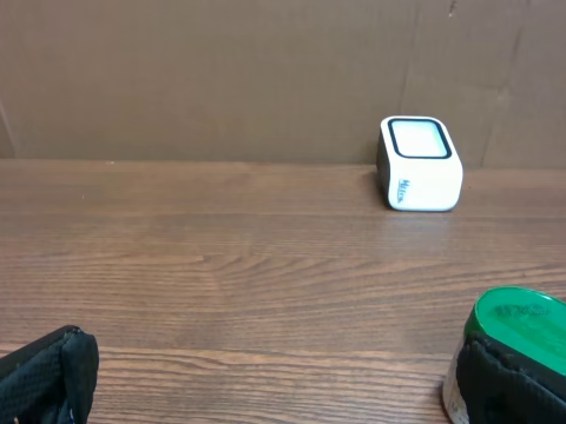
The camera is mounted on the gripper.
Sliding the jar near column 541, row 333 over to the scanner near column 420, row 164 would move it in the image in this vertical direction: up.
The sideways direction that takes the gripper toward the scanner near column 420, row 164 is right.
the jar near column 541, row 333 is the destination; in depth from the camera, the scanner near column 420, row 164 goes closer
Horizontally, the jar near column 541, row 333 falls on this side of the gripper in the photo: right
